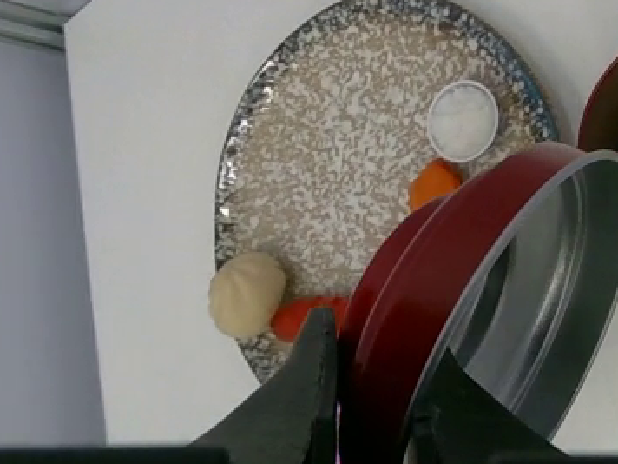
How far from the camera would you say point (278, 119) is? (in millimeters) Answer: Somewhere near 478 millimeters.
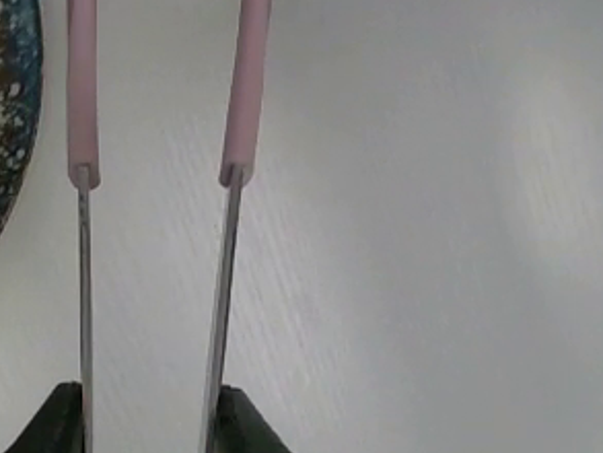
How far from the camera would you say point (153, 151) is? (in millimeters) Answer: Somewhere near 352 millimeters.
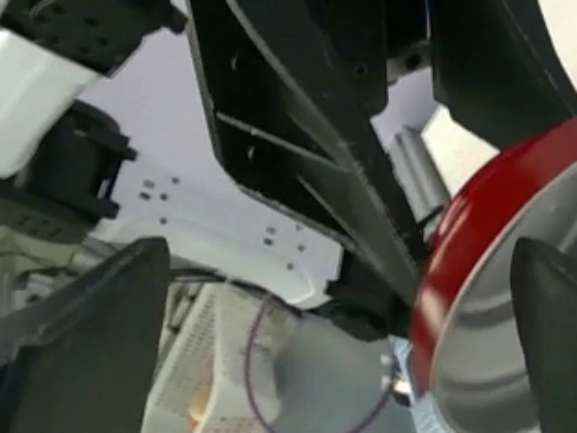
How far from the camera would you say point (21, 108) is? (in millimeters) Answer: Somewhere near 420 millimeters.
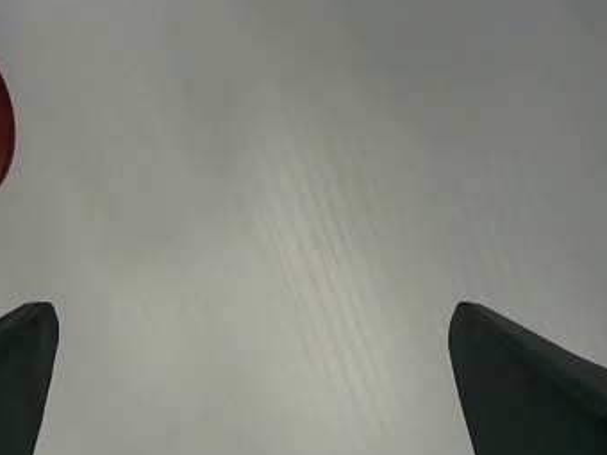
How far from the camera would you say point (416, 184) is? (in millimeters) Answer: Somewhere near 238 millimeters.
